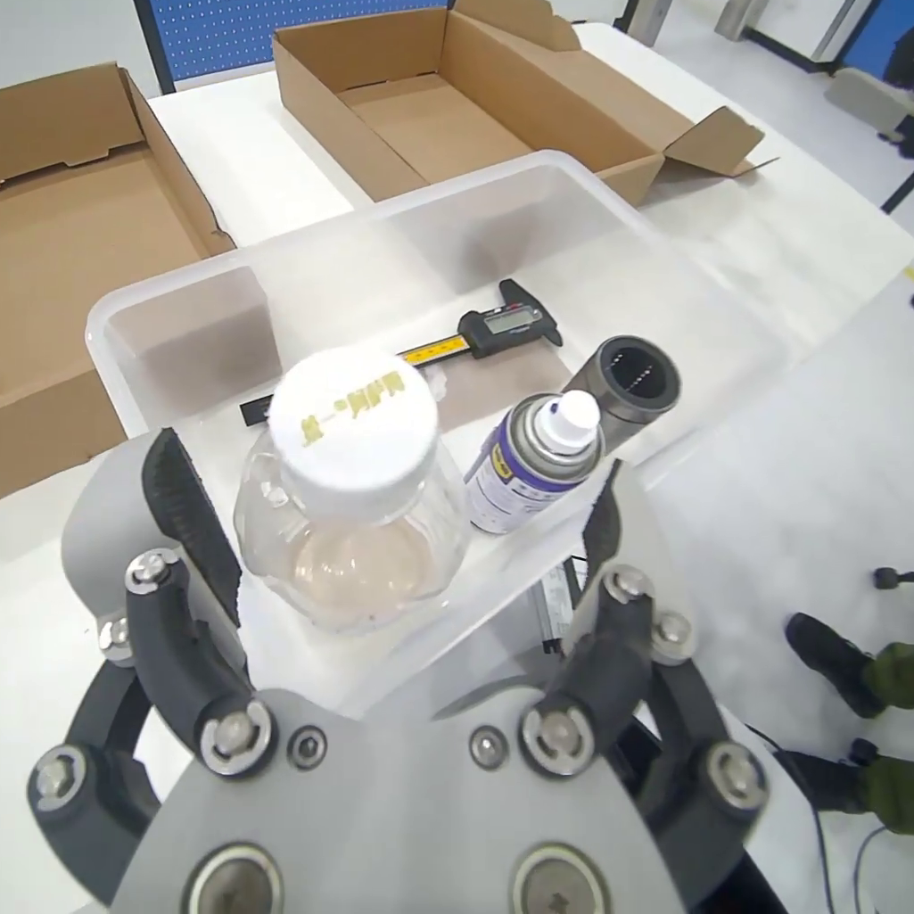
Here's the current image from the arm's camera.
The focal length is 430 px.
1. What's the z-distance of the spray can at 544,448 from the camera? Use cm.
Approx. 17.0 centimeters
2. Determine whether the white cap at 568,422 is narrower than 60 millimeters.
Yep
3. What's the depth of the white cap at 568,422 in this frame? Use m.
Approx. 0.163 meters
